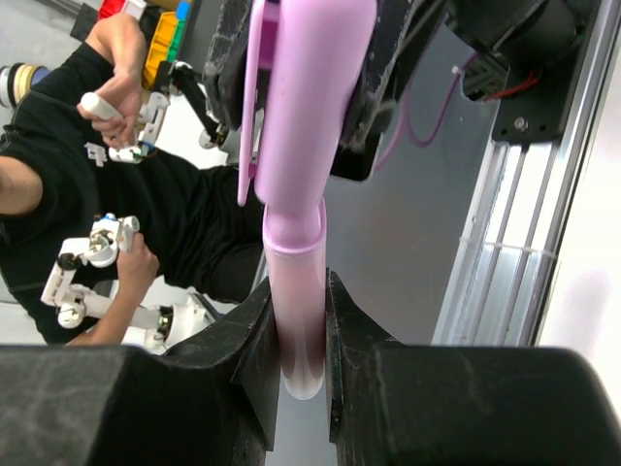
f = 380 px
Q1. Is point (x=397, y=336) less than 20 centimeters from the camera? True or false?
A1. false

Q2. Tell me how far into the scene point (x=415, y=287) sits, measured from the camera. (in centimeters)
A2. 44.8 centimeters

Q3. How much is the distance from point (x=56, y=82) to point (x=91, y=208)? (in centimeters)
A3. 29.1 centimeters

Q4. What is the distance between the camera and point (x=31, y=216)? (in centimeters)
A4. 80.7 centimeters

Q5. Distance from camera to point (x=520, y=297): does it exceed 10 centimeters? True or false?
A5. true

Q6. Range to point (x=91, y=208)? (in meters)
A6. 0.879 meters

